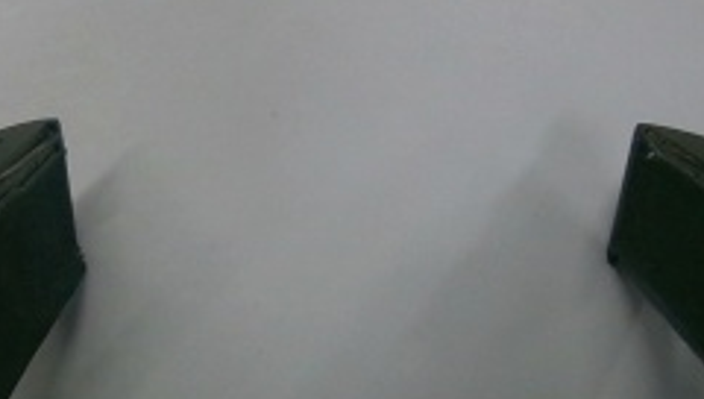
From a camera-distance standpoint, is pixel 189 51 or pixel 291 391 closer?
pixel 291 391

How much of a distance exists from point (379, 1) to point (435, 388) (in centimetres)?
7.1

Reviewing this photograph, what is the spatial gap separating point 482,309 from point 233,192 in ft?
0.142

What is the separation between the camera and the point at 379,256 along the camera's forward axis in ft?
0.333

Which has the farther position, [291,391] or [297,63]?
[297,63]

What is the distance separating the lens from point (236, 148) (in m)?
0.106

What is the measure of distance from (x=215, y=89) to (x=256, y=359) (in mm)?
47

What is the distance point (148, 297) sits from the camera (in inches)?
3.76

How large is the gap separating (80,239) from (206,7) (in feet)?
0.162

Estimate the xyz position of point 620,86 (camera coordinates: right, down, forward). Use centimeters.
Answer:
(4.8, -2.1, 11.9)

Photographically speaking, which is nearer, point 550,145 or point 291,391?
point 291,391

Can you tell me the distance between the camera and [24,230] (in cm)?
7.2

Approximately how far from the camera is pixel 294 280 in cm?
9.9

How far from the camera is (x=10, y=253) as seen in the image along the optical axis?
0.226ft

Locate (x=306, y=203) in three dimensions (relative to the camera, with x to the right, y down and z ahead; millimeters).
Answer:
(-8, 1, 104)

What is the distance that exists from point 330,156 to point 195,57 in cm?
3.1

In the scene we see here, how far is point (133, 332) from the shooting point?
93 mm

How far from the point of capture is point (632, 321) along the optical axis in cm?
10.2

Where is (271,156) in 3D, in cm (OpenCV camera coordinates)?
(-1.4, -0.7, 10.6)

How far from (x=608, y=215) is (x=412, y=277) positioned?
0.035 metres

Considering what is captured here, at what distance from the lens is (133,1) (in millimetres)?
116
